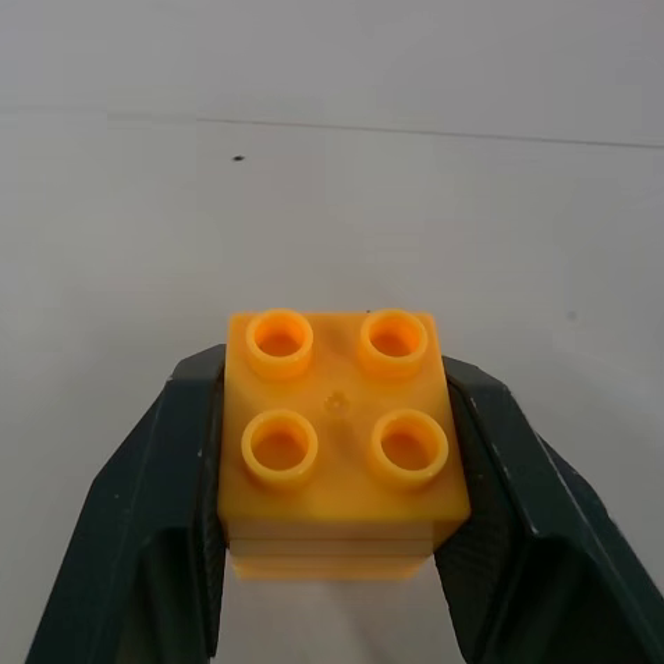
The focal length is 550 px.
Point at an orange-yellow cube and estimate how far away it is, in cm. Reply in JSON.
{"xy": [337, 444], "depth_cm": 7.4}
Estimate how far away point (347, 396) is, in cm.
7.8
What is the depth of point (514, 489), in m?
0.06
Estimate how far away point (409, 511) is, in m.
0.07
